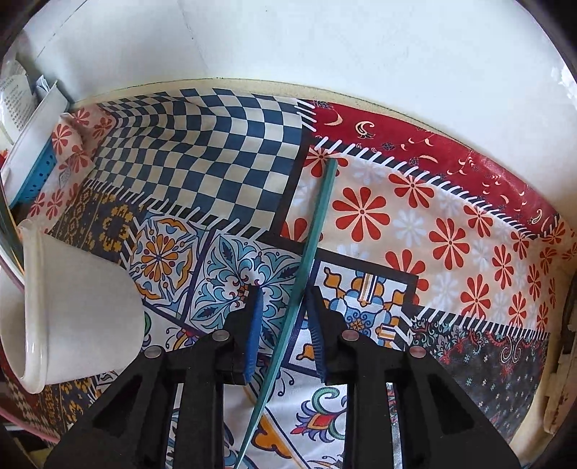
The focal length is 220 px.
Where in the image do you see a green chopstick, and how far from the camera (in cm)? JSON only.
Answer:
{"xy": [307, 267], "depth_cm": 12.9}

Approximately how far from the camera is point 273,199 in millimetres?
145

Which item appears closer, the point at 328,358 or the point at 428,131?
the point at 328,358

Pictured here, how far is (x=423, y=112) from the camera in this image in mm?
104

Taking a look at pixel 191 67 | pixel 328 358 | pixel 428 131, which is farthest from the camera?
pixel 191 67

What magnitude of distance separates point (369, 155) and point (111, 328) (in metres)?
0.20

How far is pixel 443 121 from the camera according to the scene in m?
0.10

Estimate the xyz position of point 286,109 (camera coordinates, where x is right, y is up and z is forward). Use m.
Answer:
(0.003, 0.086, 0.131)

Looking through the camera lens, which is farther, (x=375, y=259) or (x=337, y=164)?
(x=337, y=164)

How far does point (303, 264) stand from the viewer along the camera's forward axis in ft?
0.43

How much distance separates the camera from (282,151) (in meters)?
0.16

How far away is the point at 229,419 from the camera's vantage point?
104mm

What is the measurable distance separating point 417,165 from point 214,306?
169 millimetres

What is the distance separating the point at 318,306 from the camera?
0.325 ft

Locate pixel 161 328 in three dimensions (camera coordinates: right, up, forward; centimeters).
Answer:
(-8.0, -6.0, 12.4)

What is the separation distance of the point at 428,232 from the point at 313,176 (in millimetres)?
92

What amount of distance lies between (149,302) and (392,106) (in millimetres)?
208

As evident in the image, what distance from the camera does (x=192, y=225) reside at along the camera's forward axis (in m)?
0.14
